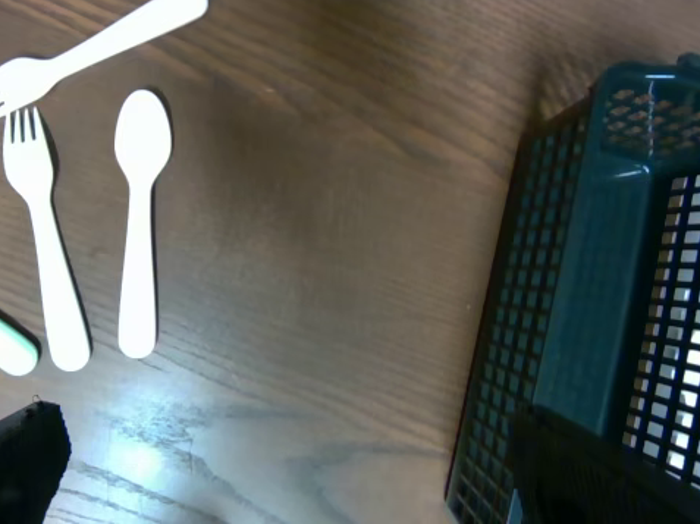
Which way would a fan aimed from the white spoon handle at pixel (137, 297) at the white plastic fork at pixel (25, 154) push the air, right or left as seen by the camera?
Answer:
left
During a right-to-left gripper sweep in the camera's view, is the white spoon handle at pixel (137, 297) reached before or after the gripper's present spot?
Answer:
after
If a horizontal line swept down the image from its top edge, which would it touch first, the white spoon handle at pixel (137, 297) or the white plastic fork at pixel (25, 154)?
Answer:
the white plastic fork
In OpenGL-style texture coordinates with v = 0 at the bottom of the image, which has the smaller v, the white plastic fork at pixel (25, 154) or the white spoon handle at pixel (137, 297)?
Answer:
the white spoon handle
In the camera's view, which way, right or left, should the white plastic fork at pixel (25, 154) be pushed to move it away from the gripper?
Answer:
left
